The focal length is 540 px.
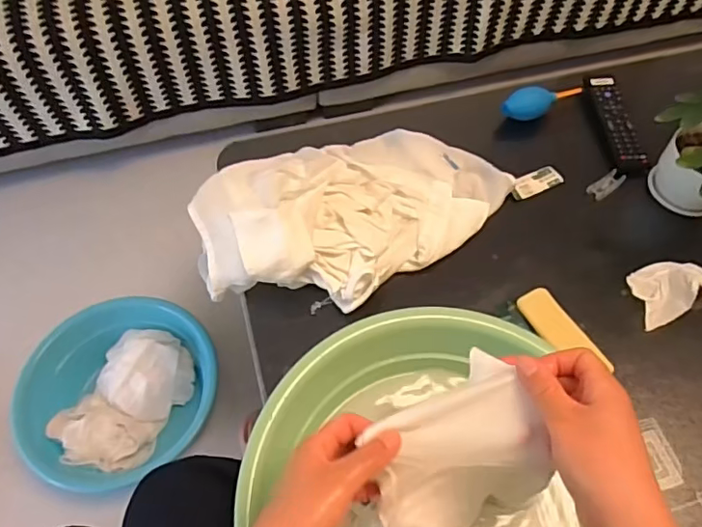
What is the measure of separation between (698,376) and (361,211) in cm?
45.3

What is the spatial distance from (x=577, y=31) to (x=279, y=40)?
77.4 centimetres

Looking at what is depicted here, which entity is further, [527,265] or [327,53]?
[327,53]

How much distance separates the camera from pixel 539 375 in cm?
36.0

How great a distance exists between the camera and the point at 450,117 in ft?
2.876

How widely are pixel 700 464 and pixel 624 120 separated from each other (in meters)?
0.505

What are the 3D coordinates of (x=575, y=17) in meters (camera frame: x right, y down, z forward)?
(0.563, -0.617, 1.358)

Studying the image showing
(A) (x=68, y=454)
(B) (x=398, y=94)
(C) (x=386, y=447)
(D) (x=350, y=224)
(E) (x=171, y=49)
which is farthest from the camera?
(B) (x=398, y=94)

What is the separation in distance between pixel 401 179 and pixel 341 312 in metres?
0.206

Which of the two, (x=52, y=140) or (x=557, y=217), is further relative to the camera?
(x=52, y=140)

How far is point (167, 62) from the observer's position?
1146 mm

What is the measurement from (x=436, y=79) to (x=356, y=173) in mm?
749

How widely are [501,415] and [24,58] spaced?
1148mm

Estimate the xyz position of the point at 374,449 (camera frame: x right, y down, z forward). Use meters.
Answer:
(0.016, 0.126, 0.366)

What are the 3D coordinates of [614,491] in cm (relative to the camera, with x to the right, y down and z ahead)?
(14.5, 12.5, 29.7)

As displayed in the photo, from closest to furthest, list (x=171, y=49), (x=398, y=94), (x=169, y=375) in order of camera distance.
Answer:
(x=169, y=375) < (x=171, y=49) < (x=398, y=94)

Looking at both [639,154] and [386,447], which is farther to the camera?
[639,154]

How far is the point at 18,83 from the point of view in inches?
43.16

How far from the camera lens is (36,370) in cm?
95.8

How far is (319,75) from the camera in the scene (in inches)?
50.28

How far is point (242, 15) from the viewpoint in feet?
3.713

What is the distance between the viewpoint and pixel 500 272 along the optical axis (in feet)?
2.340

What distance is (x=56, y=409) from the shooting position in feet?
3.250
